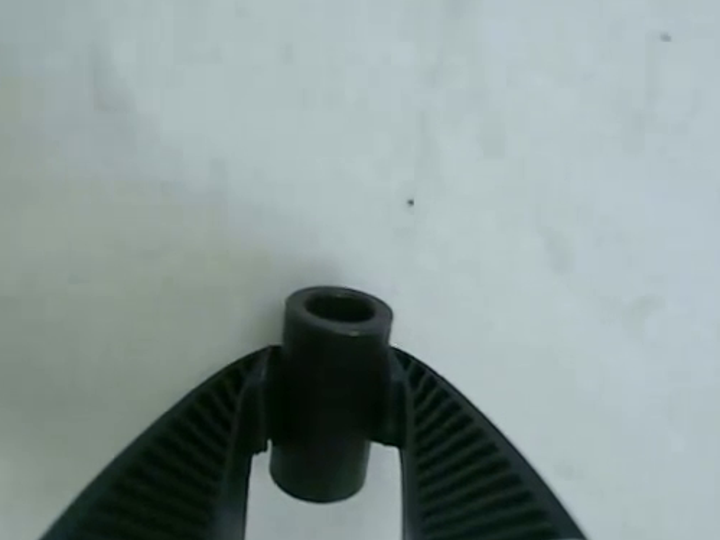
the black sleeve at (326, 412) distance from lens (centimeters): 11.3
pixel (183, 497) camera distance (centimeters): 9.0
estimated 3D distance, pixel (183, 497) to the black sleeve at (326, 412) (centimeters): 3.0
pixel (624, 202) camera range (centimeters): 11.8
